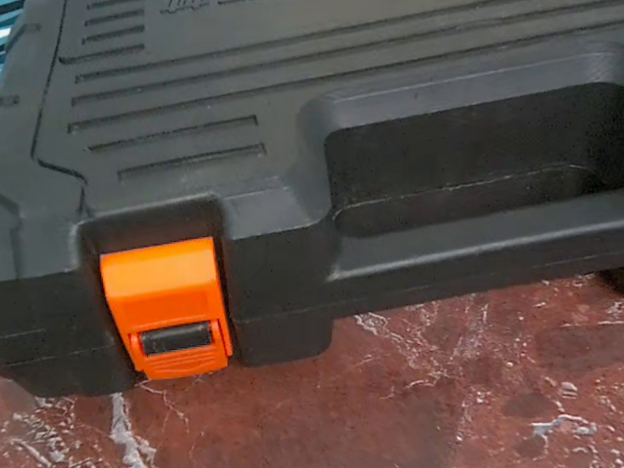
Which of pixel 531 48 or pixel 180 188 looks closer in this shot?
pixel 180 188

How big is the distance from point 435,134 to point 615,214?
63 millimetres

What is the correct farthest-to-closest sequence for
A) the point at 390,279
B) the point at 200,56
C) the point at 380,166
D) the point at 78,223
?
the point at 200,56 → the point at 380,166 → the point at 390,279 → the point at 78,223

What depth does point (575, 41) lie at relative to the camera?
8.92 inches

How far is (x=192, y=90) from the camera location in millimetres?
219

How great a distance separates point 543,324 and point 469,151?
71mm

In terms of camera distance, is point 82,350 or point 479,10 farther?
point 479,10

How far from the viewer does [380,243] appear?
0.196m

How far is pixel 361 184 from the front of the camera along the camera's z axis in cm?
21.9

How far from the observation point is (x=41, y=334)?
17.2 cm

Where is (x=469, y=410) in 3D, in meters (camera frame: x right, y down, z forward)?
(0.055, 0.060, 0.207)

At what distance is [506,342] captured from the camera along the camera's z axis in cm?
22.8

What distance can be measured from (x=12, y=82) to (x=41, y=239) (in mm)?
97

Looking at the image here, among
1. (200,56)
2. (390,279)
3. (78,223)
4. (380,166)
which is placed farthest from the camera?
(200,56)

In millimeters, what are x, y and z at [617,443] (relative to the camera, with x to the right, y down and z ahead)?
(101, 67, 198)

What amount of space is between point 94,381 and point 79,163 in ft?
0.238

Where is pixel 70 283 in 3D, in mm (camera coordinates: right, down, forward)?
(-74, 14, 166)

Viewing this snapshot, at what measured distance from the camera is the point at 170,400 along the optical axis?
0.211m

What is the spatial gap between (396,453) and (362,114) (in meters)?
0.111

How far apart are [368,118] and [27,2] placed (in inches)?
7.81

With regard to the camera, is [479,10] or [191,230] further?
[479,10]

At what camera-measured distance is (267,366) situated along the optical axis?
222mm

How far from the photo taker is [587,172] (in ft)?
0.754
